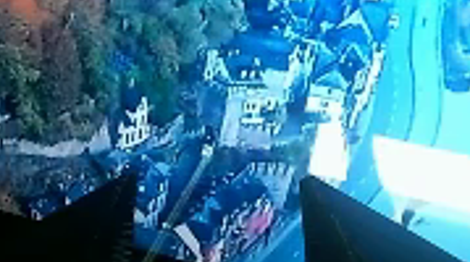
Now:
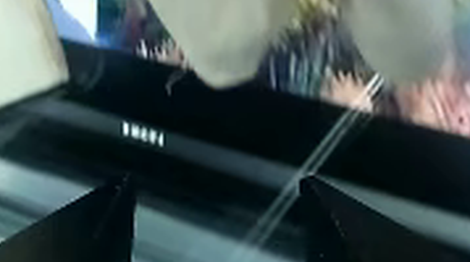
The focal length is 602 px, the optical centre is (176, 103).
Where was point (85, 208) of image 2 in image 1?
on the gripper
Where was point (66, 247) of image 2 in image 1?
on the gripper
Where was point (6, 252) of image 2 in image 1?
on the gripper
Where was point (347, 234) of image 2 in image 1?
on the gripper
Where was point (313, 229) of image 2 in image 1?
on the gripper
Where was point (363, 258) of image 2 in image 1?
on the gripper
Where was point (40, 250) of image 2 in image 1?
on the gripper
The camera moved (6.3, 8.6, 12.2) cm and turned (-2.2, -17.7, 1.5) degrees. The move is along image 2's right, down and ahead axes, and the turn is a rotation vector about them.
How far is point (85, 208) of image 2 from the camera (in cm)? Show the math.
In image 1: it moves with the camera, so can't triangulate
Estimated depth ~ 13.6 cm
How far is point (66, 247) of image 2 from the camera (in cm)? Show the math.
In image 1: it moves with the camera, so can't triangulate
Estimated depth ~ 11.6 cm
